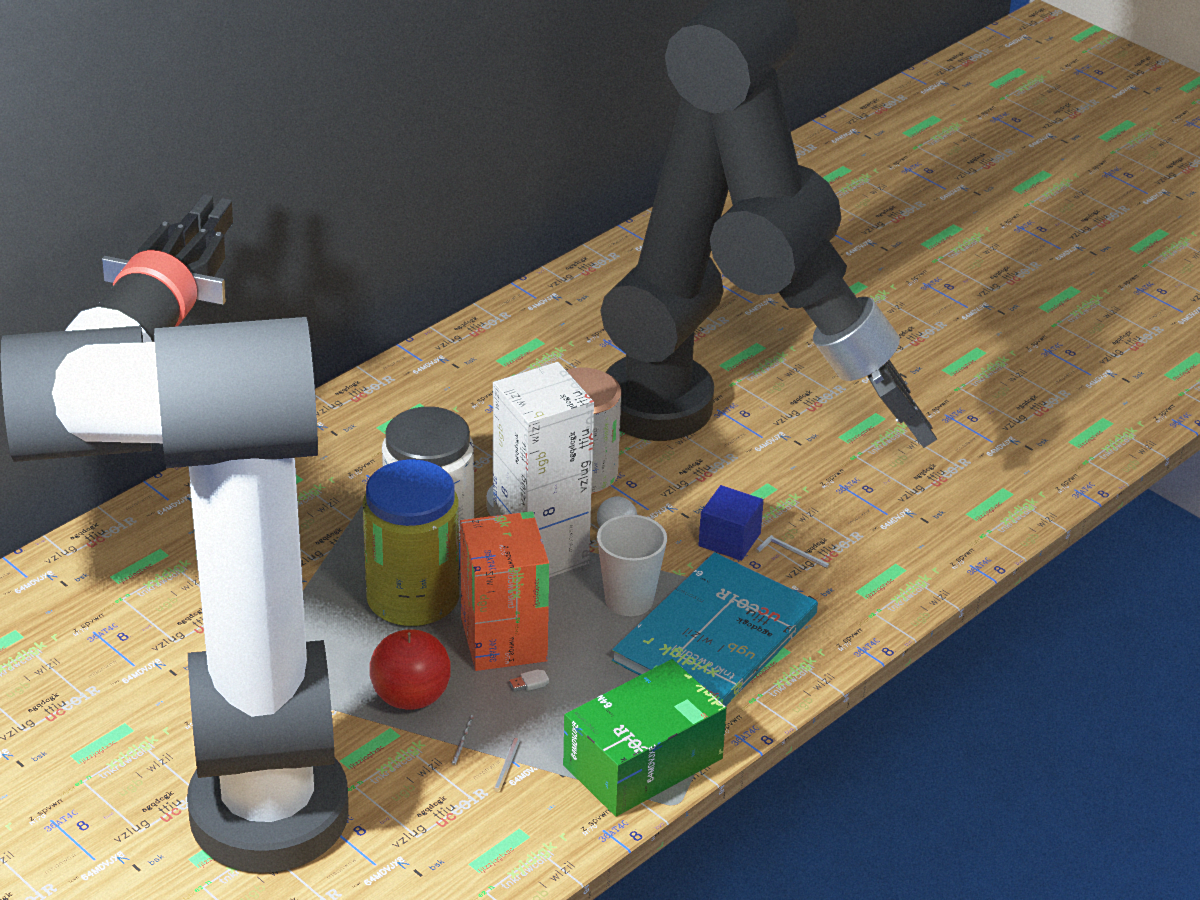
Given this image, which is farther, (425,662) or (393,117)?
(393,117)

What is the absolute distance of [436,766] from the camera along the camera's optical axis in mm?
2306

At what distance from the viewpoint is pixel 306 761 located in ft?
7.064

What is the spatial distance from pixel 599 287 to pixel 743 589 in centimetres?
53.2

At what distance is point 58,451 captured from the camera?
213.6 cm

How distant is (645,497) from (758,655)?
0.865ft

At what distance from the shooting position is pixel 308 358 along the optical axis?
1.914 m

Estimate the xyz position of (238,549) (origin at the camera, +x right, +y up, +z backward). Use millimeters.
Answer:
(-278, -77, -2003)

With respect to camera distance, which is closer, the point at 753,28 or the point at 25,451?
the point at 25,451

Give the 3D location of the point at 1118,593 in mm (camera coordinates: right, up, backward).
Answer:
(697, -193, -3493)

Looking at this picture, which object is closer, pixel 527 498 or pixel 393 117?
pixel 527 498

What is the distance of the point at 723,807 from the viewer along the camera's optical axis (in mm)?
3169

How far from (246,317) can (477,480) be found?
0.986 ft

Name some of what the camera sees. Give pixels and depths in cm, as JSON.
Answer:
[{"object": "cup", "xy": [631, 562], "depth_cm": 241.0}]

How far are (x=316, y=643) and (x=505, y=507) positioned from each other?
360mm

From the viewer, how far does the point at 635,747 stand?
88.16 inches

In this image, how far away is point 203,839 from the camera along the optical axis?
2.206 meters

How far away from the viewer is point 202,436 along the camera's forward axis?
6.263 ft
